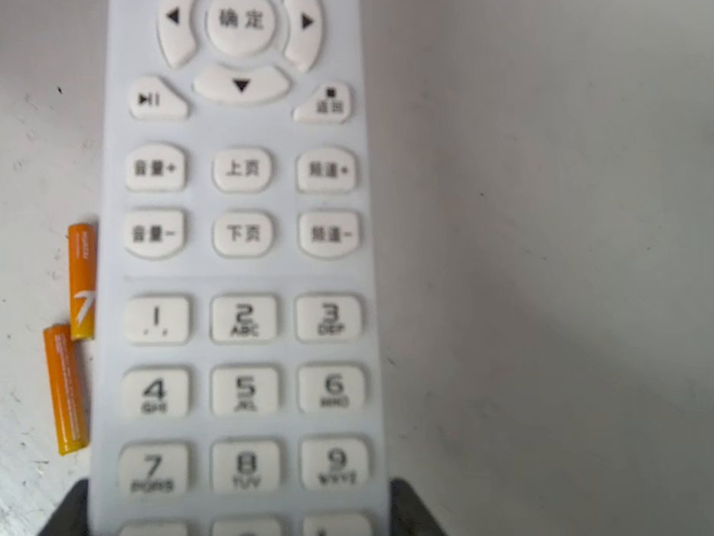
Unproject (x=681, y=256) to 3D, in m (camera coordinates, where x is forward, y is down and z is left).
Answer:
(0.224, -0.006, -0.116)

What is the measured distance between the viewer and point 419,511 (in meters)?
0.091

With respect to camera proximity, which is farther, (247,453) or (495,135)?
(495,135)

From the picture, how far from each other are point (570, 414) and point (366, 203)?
0.145 m

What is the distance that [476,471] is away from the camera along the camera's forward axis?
0.649 ft

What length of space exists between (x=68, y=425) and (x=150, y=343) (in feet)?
0.410

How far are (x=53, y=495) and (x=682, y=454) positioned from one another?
21.7 cm

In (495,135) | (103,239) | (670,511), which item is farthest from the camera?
(495,135)

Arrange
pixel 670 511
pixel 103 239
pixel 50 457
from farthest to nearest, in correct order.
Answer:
pixel 670 511 → pixel 50 457 → pixel 103 239

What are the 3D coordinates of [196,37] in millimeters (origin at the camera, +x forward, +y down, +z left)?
(85, -39, 29)

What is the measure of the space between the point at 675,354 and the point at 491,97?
11.0cm

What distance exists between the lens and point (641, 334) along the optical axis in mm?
215

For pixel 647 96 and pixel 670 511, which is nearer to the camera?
pixel 670 511

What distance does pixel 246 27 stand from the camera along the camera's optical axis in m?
0.087

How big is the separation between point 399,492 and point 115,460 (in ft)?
0.156

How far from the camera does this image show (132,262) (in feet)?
0.259

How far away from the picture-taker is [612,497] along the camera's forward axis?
0.202m

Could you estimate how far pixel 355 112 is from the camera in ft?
0.305

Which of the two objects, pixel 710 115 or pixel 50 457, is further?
pixel 710 115

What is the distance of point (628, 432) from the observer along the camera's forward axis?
207 mm

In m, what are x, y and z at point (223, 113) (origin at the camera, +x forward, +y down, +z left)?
(0.086, -0.025, 0.023)

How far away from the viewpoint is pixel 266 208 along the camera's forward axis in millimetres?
86

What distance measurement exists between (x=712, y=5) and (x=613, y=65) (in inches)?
2.07
